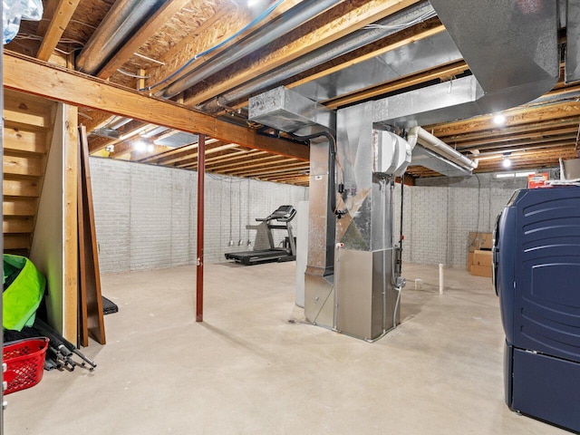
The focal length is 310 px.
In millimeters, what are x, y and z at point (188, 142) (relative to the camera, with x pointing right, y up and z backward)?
(-1544, 1133, -4750)

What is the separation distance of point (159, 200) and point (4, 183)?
4012mm

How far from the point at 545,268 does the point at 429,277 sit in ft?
15.7

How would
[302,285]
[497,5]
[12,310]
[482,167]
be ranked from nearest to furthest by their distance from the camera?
[497,5], [12,310], [302,285], [482,167]

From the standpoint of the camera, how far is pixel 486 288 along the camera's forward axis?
5.48 m

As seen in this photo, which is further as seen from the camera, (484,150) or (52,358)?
(484,150)

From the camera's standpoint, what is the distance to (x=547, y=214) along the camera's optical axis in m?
1.83

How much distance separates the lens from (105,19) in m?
2.12

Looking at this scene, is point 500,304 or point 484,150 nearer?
point 500,304

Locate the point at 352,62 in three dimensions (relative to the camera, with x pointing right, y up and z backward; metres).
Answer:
(0.50, 1.21, -2.46)

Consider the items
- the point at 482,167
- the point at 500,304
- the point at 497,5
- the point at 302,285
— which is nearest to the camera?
the point at 497,5

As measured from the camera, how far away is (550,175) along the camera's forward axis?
6.69 m

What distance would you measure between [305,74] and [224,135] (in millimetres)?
1423

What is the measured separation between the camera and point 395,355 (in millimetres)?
2803

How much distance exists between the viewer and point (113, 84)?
2.89m

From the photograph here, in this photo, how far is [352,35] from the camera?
7.12 feet

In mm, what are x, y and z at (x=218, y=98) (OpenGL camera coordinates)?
(-757, 1268, -3336)

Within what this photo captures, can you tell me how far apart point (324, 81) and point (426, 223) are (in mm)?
6484

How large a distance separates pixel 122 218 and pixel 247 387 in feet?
17.7

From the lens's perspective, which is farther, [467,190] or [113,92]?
[467,190]

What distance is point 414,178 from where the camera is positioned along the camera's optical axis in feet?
27.5

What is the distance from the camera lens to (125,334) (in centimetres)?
318

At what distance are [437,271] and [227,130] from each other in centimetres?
573
